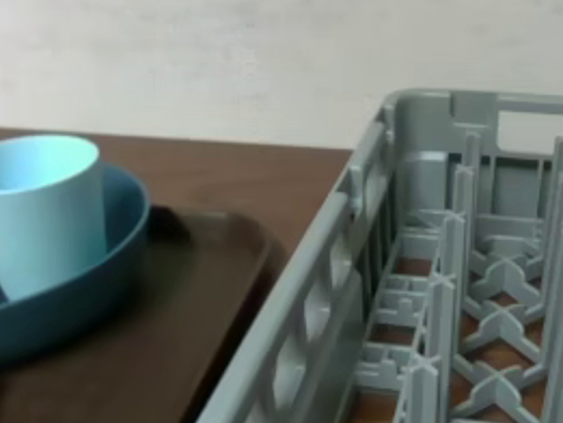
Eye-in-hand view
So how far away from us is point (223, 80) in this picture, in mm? about 640 millimeters
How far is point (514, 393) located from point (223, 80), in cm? about 41.5 centimeters
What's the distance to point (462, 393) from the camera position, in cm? about 32.5 centimeters
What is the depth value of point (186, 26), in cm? about 62.9 centimeters
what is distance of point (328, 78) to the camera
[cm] about 60.9 centimeters
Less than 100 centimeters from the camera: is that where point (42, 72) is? yes
